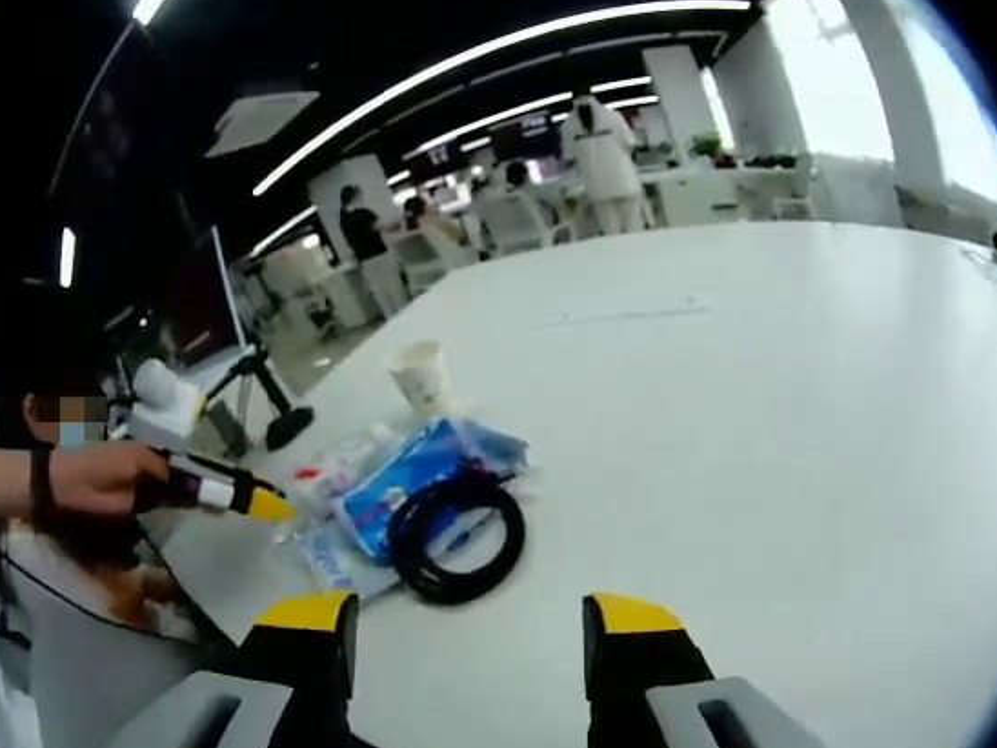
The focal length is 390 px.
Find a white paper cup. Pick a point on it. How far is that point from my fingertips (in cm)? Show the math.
Where the fingertips would meet: at (492, 571), depth ≈ 12.8 cm
White paper cup: at (415, 377), depth ≈ 41.9 cm
Ahead = object depth - fingertip depth = 41.9 - 12.8 = 29.1 cm
Right of the fingertips ≈ -6.1 cm
Down from the fingertips ≈ -9.6 cm
Straight-line distance = √(ahead² + right² + down²) = √(29.1² + (-6.1)² + (-9.6)²) = 31.2 cm
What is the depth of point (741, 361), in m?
0.335
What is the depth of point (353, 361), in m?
0.800
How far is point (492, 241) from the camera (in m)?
2.848
